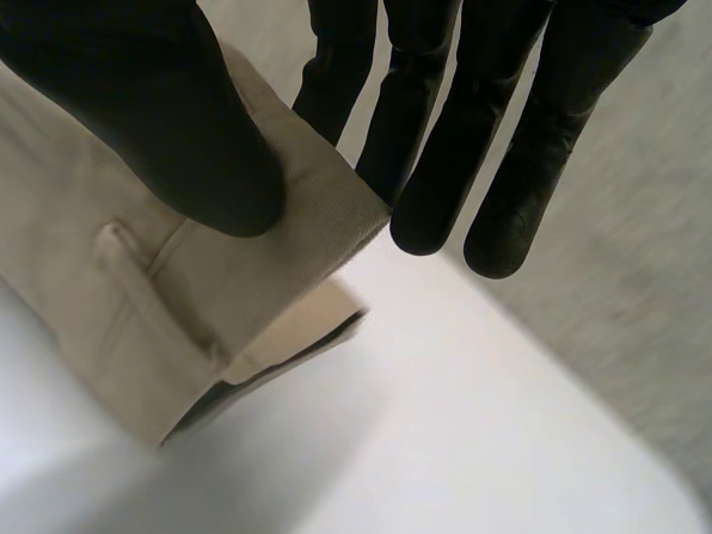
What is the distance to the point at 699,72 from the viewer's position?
559 millimetres

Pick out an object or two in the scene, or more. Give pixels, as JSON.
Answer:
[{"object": "cloth", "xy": [106, 306]}]

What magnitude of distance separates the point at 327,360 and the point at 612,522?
14.61 inches

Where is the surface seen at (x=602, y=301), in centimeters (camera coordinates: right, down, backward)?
(34.2, 4.8, -65.2)

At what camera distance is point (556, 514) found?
499 millimetres

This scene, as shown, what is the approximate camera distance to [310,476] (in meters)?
0.397

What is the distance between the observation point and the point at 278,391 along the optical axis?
1.417ft

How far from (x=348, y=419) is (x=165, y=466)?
0.171 meters

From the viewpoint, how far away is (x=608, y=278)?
64.4 cm

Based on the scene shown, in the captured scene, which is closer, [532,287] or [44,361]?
[44,361]

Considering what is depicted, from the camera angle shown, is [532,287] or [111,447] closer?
[111,447]

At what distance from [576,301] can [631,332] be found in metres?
0.080

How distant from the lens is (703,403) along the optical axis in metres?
0.618

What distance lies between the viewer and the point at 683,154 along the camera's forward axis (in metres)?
0.580

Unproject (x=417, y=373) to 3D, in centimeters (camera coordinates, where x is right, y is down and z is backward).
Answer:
(7.0, 12.1, -53.8)

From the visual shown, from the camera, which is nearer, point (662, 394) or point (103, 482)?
point (103, 482)

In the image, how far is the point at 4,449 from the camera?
0.299m

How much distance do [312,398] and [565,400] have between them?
377 millimetres
